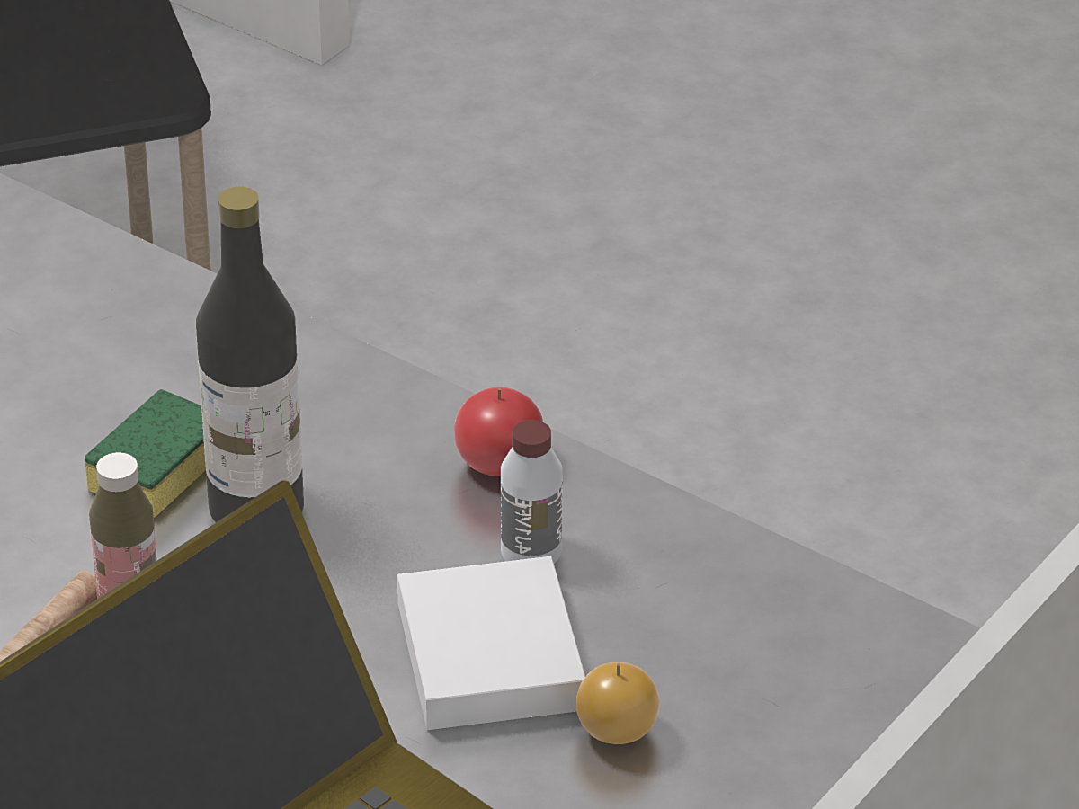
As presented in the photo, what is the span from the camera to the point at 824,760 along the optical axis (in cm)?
266.4

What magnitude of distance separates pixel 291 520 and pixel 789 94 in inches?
97.32

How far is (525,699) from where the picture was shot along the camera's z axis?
2.684 m

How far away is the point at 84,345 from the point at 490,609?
503 millimetres

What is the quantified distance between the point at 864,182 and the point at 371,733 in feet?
7.508

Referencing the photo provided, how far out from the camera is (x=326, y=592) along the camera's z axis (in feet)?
8.595

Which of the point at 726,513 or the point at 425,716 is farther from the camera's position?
the point at 726,513

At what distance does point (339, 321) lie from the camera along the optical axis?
4.562 metres

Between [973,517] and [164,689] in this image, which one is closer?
[164,689]

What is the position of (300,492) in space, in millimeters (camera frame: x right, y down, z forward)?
(-189, 69, 2864)

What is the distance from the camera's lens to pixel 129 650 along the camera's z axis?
2.510 metres

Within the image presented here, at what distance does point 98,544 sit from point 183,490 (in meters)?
0.190

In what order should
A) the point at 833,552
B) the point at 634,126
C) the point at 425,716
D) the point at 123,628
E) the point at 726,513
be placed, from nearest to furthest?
1. the point at 123,628
2. the point at 425,716
3. the point at 726,513
4. the point at 833,552
5. the point at 634,126

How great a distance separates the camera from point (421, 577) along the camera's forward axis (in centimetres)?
277.0

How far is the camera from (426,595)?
108.45 inches

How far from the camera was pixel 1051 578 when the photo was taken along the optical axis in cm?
231.2

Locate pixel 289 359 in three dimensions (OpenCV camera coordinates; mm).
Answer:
(-191, -35, 2770)
